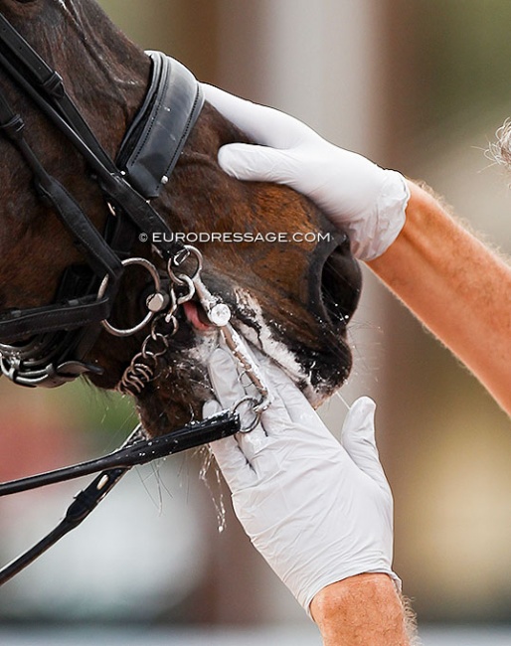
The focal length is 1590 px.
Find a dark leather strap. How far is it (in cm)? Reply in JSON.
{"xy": [160, 125], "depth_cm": 109.3}
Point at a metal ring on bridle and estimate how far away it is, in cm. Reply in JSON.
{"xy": [149, 313], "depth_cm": 109.5}
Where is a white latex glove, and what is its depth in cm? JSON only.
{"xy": [305, 485], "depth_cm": 112.0}
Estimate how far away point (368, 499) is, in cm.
113.4
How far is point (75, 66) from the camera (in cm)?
106.9
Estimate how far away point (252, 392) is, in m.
1.117
